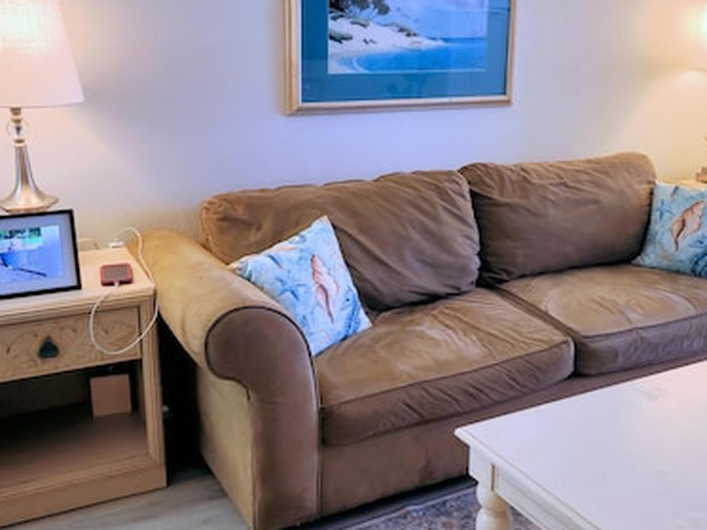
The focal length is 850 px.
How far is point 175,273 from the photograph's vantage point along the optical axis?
235 cm

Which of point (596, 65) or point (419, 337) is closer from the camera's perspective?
point (419, 337)

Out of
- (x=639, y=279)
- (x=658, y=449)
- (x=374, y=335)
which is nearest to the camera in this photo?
(x=658, y=449)

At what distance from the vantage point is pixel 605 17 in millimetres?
3431

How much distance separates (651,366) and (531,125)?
3.87 feet

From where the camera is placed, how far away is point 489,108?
10.9 ft

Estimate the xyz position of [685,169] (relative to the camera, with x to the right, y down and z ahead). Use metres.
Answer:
(1.55, -0.45, 3.86)

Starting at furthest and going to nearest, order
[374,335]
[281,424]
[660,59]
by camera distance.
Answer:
[660,59]
[374,335]
[281,424]

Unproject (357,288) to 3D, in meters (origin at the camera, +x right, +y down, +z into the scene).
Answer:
(0.01, 0.07, 2.70)

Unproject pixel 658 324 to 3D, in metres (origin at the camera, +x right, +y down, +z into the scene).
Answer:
(0.97, 0.19, 2.64)

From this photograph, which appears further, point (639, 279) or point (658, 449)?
point (639, 279)

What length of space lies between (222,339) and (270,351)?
0.38 ft

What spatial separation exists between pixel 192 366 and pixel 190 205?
58 centimetres

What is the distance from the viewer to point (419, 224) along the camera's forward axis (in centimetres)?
283

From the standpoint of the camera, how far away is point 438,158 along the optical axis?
327 cm

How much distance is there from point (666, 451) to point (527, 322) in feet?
2.81

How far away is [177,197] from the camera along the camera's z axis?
9.31 feet

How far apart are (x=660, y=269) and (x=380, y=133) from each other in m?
1.17

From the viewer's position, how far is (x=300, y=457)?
7.09 feet

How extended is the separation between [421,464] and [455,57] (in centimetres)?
157

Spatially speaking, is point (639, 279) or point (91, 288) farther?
point (639, 279)

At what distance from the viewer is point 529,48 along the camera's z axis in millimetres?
3314

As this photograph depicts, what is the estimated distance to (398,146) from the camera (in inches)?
125
